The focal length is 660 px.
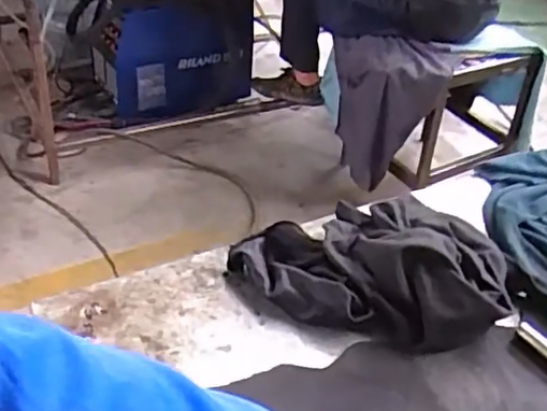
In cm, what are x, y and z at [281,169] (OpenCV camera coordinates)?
(2.3, -11.0, 201.7)

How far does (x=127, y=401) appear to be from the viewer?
29.1 cm

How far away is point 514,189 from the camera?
70.8 cm

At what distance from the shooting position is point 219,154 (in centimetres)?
199.5

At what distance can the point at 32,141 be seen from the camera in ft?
6.590

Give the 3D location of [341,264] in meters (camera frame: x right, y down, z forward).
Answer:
(0.057, 0.049, 0.553)

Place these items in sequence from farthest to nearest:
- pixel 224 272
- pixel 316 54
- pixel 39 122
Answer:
1. pixel 316 54
2. pixel 39 122
3. pixel 224 272

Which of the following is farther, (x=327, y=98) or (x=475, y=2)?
(x=327, y=98)

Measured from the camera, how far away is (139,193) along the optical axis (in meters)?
1.860

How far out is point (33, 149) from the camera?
6.536 ft

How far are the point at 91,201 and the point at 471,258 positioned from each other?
4.467ft

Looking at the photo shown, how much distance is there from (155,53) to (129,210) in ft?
1.896

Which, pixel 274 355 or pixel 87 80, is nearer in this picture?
pixel 274 355

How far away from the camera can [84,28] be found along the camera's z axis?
2130 millimetres

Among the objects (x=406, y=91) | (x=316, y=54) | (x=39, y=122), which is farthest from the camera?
(x=316, y=54)

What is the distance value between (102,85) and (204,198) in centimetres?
54.1

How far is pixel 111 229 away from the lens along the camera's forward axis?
65.36 inches

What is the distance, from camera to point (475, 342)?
54.9 cm

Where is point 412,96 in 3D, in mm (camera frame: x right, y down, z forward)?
(326, -257, 1553)

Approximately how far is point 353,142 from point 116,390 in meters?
1.637

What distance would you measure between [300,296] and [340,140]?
138.2 cm

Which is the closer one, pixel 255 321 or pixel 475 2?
pixel 255 321

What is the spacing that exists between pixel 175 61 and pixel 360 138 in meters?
0.656
